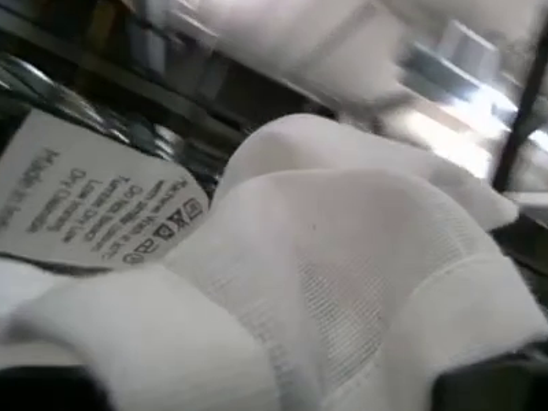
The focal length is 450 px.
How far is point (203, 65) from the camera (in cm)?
433.6
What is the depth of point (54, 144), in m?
0.230
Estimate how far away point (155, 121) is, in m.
4.262
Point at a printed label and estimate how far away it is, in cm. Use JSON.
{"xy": [82, 210], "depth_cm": 23.2}
